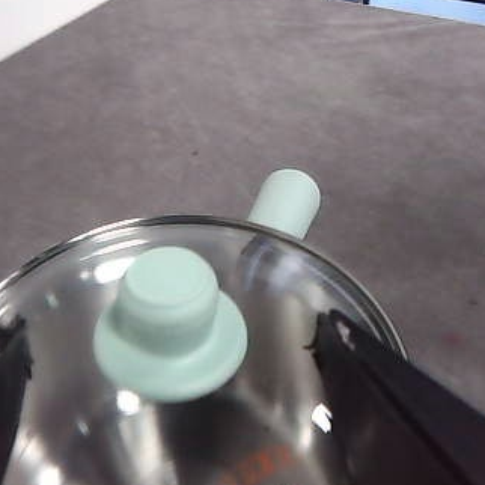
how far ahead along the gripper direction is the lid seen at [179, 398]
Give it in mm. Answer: 64
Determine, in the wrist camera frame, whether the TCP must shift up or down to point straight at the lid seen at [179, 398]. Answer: down
